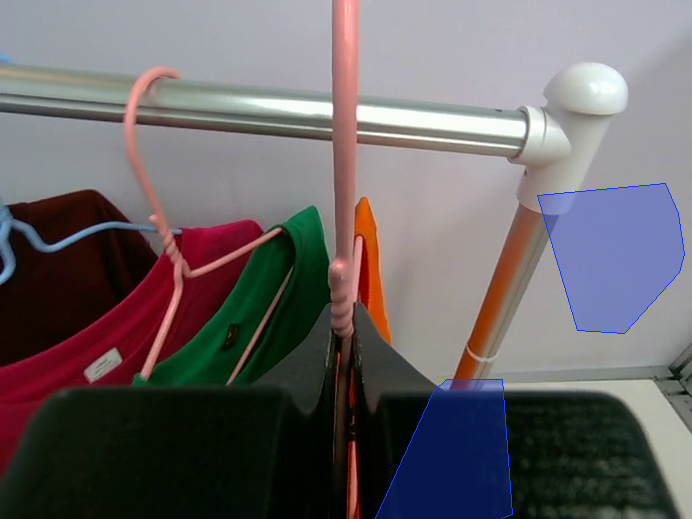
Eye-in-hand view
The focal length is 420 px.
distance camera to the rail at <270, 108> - 175 millimeters
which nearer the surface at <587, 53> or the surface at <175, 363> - the surface at <175, 363>
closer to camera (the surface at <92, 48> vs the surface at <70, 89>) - the surface at <70, 89>
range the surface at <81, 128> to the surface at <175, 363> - 288 millimeters
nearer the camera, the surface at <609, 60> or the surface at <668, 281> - the surface at <609, 60>
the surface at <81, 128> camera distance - 403 millimeters
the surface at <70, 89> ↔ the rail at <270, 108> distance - 81 millimeters
